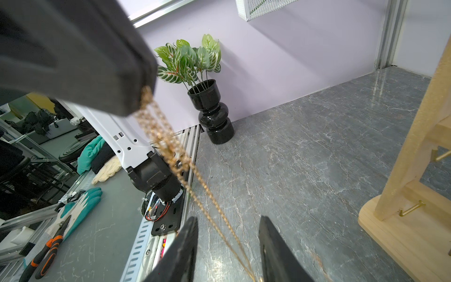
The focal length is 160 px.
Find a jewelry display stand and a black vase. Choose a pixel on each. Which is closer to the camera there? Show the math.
Jewelry display stand: pixel (404, 217), depth ≈ 23.4 cm
Black vase: pixel (205, 96), depth ≈ 44.4 cm
Comparison: 23.4 < 44.4
Closer: jewelry display stand
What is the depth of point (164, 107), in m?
0.63
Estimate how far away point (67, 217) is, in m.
0.49
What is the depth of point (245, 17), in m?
0.36
